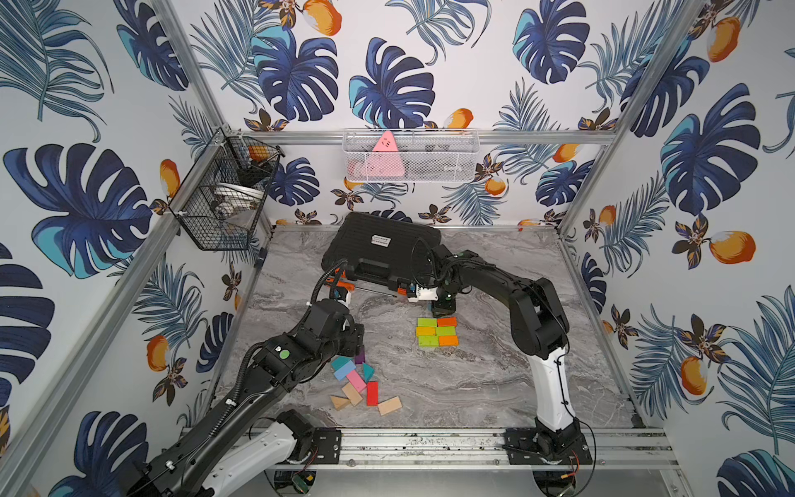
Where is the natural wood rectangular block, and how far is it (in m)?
(385, 406), 0.815 m
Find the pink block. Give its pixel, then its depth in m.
(356, 380), 0.857 m
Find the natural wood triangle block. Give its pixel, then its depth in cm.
(338, 402), 81.1 cm
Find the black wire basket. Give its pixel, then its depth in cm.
(220, 204), 84.7 cm
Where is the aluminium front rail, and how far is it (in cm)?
(362, 448), 77.1 cm
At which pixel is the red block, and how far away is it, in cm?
(372, 386), 84.8 cm
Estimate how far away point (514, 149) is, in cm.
100.3
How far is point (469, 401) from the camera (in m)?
0.835
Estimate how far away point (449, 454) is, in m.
0.754
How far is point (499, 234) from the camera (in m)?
1.231
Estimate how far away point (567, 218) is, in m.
1.201
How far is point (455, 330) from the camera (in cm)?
95.5
